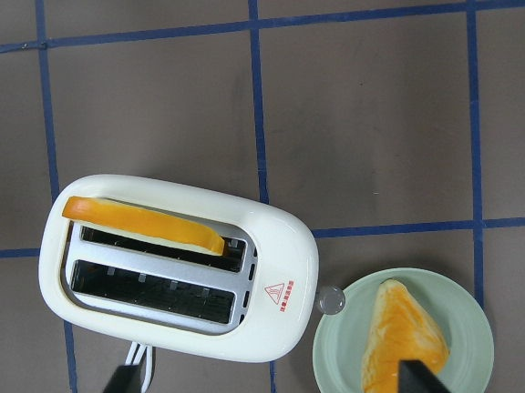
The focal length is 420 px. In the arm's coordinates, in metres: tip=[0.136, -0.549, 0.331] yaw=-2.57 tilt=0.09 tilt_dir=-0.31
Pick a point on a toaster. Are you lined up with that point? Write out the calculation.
Toaster: pixel (238, 305)
Spot straight below the gripper: (264, 287)
Error right in the image ≈ -0.021 m
Error up in the image ≈ -0.015 m
Image right, in the arm's axes = (cos(yaw), sin(yaw)) = (cos(-2.57), sin(-2.57)) = (-0.841, -0.541)
Image up, in the arm's axes = (-sin(yaw), cos(yaw)) = (0.541, -0.841)
Move = error right · image right + error up · image up = -0.021 · (-0.841, -0.541) + (-0.015) · (0.541, -0.841) = (0.010, 0.024) m
New position = tip + move = (0.136, -0.549) + (0.010, 0.024) = (0.146, -0.525) m
Distance to move = √(0.010² + 0.024²) = 0.026 m
Lined up (within 0.02 m)? 0.026 ≥ 0.02, so no
